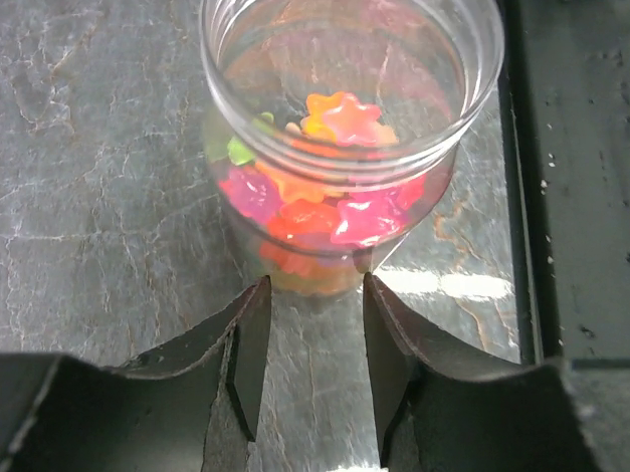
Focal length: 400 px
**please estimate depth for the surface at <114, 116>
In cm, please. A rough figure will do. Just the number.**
21

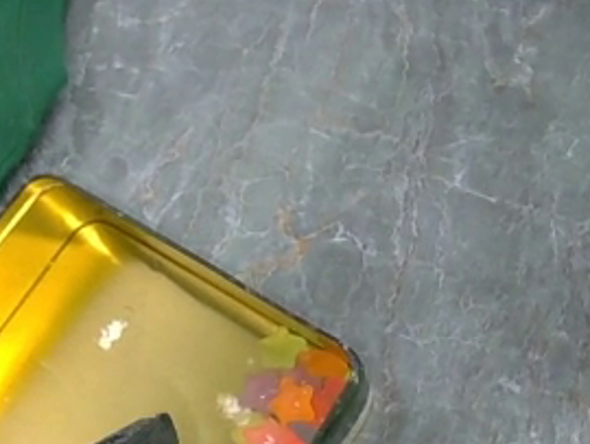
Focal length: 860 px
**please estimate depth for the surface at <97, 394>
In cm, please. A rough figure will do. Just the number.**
40

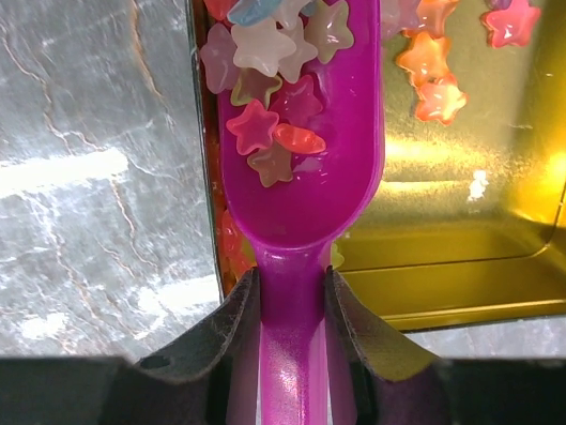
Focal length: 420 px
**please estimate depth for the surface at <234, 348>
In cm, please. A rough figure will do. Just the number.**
8

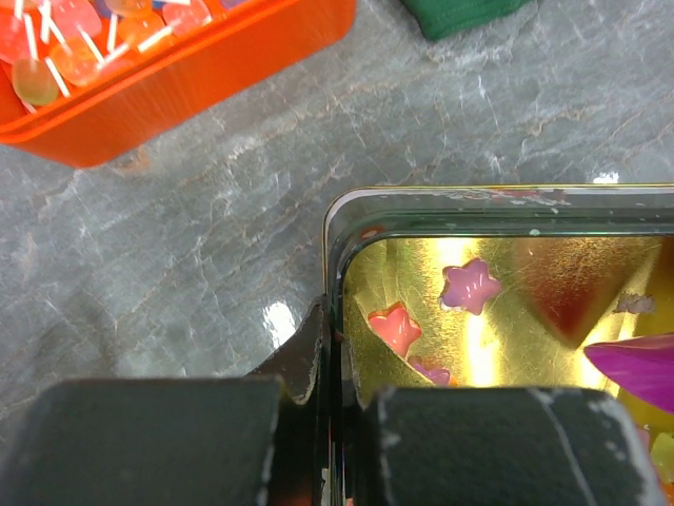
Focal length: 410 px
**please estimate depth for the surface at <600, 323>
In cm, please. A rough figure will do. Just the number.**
17

